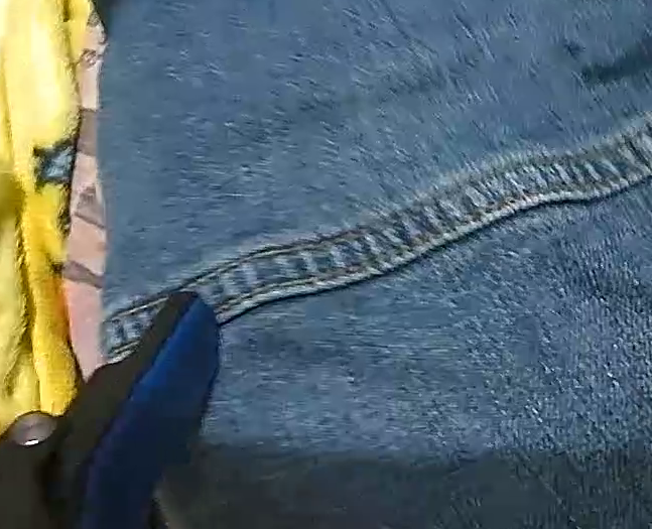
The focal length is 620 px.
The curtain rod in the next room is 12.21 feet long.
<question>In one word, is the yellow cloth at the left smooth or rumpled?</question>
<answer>Rumpled</answer>
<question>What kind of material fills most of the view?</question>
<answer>Blue denim fabric</answer>
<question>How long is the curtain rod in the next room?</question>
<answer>12.21 feet</answer>
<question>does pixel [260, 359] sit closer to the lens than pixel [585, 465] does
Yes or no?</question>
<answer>no</answer>
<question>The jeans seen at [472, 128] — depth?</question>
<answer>13.1 centimeters</answer>
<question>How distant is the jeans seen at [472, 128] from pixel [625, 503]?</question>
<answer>8.4 centimeters</answer>
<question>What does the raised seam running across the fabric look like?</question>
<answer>It is a puckered band with lighter and darker blue patches and lines of stitching along it.</answer>
